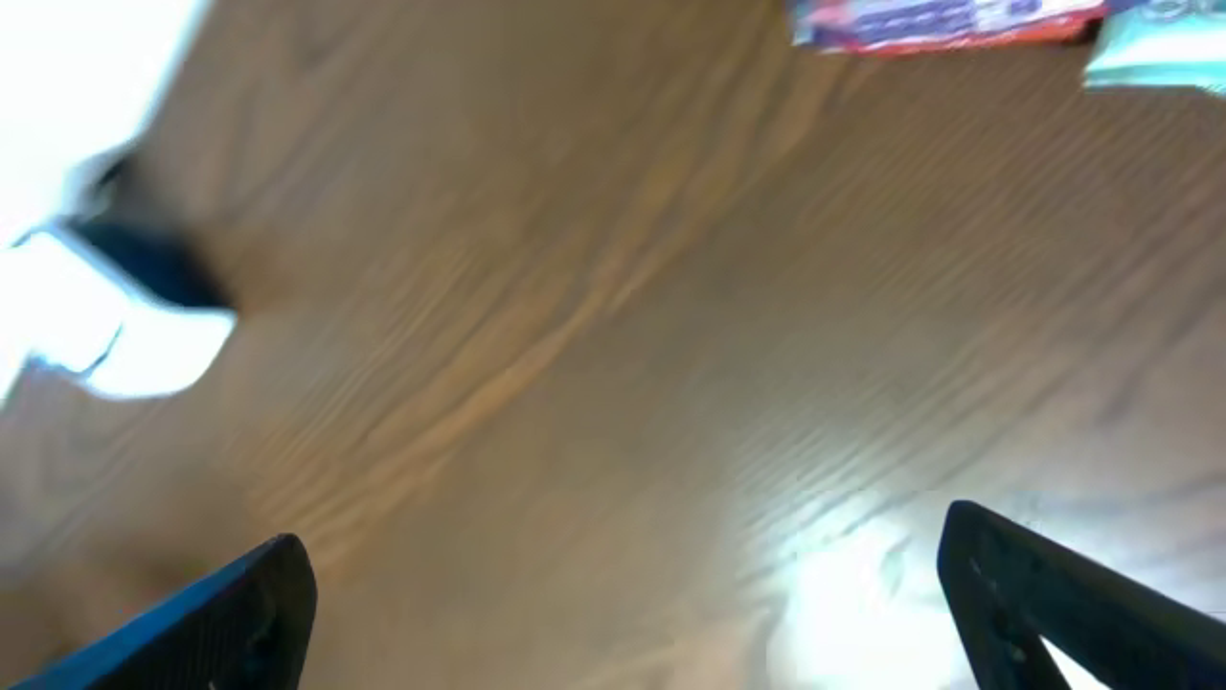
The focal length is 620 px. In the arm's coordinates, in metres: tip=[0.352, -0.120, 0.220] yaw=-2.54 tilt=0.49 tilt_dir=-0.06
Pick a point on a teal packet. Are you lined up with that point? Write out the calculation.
Teal packet: at (1159, 48)
Where the gripper would land: (794, 352)
Offset right in the image ~ 0.124 m
Offset up in the image ~ 0.120 m
Image right, in the arm's axes = (cos(yaw), sin(yaw)) = (cos(-2.54), sin(-2.54)) = (-0.824, -0.566)
Image up, in the arm's axes = (-sin(yaw), cos(yaw)) = (0.566, -0.824)
Move = offset right * image right + offset up * image up = 0.124 * (-0.824, -0.566) + 0.120 * (0.566, -0.824) = (-0.034, -0.169) m
Target = tip + move = (0.352, -0.120) + (-0.034, -0.169) = (0.318, -0.289) m
Length of the move = sqrt((-0.034)**2 + (-0.169)**2) = 0.172 m
Lined up (within 0.02 m)? 0.172 >= 0.02, so no
